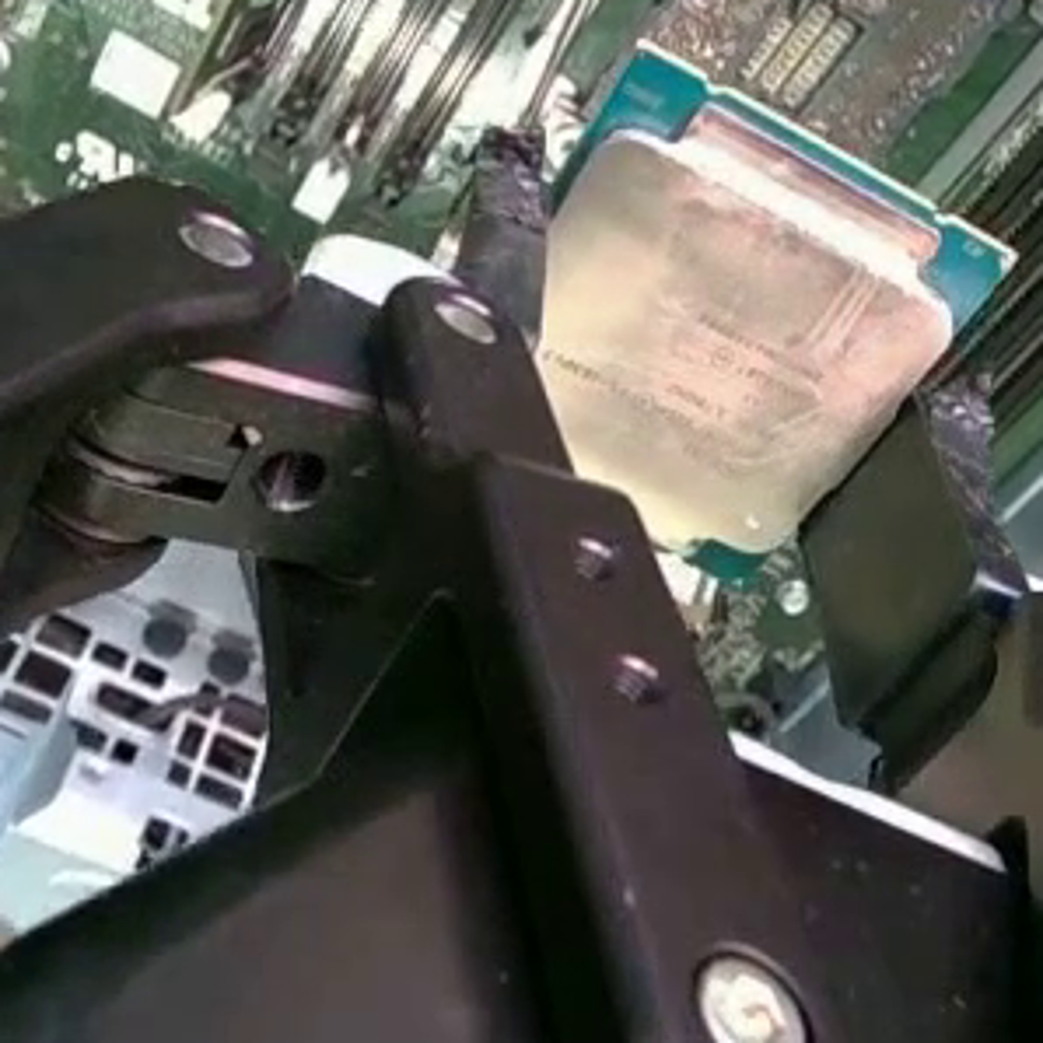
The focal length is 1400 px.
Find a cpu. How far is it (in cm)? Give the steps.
Pixel: (743, 330)
Edge pixels: (548, 224), (882, 422)
Size in the image = sqrt((882 - 548)**2 + (422 - 224)**2) = 388 px
Actual size ~ 4.2 cm
Distance = focal length * actual size / size in the image = 1400 * 4.2 / 388 = 15.2 cm
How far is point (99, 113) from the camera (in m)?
0.250
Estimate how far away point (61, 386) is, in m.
0.085
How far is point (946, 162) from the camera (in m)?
0.246
